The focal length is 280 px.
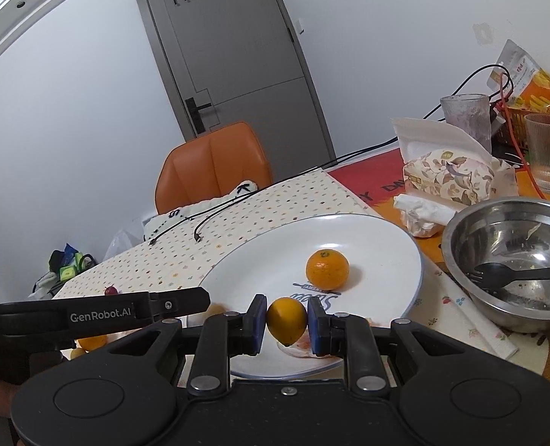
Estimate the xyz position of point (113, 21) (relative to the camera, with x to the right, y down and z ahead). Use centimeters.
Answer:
(-108.7, -134.3, 128.1)

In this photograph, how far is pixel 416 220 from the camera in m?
0.27

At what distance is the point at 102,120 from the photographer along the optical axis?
4.958ft

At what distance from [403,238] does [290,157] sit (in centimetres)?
167.5

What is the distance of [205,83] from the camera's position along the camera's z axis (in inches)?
62.04

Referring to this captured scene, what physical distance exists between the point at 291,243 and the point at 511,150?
476mm

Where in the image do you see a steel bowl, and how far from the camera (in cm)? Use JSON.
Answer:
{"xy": [515, 260], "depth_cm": 17.4}

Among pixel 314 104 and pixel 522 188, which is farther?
pixel 314 104

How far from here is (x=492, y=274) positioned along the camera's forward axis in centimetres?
17.6

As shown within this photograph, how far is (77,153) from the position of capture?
1535 mm

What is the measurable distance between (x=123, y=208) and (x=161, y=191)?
94.4cm

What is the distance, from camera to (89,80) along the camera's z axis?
4.571 feet

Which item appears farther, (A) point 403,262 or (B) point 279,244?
(B) point 279,244

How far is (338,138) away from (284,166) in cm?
40.5

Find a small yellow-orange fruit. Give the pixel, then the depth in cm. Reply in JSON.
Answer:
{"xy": [284, 319], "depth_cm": 11.8}

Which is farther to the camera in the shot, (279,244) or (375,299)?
(279,244)

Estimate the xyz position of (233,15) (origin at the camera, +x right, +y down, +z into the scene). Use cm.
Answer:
(-28.5, -133.5, 144.3)

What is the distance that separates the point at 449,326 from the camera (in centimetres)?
16.6

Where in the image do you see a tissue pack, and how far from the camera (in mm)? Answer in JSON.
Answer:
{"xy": [447, 177], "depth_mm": 280}

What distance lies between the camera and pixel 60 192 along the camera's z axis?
1.58m
